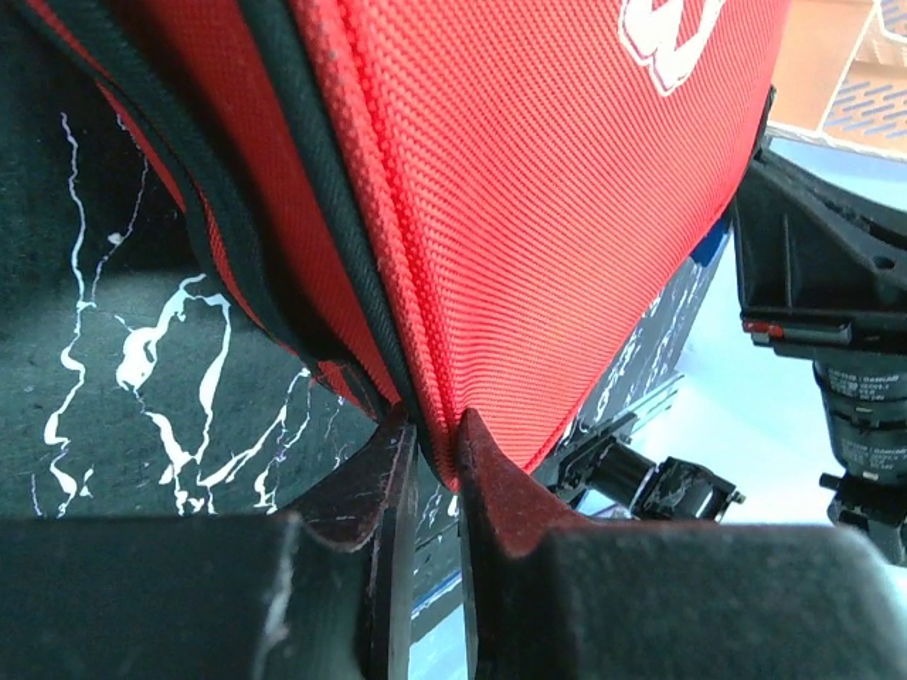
Input: distance left right from fingers to the black strip seen at (269, 20)?
Output: Left 0.8 in.
